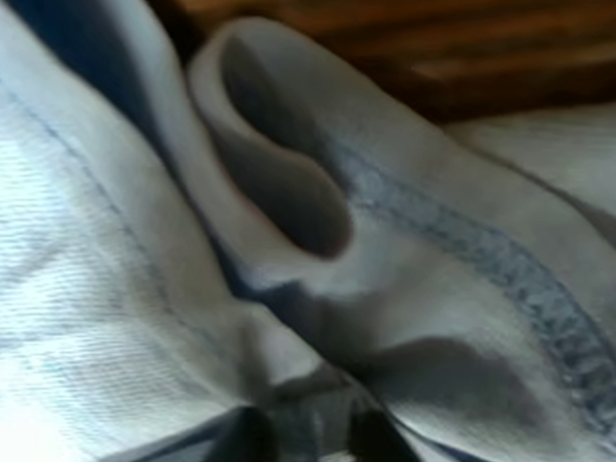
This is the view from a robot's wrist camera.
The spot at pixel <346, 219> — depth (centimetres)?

Maybe 7.6 cm.

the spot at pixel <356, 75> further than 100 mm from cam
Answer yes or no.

No.

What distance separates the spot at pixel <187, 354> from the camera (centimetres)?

It's about 8.6 cm away.

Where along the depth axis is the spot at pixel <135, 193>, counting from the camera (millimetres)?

Roughly 78 mm.

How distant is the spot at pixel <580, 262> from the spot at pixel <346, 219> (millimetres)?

Just about 27 mm.

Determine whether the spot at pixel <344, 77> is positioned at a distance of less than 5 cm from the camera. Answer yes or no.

No.

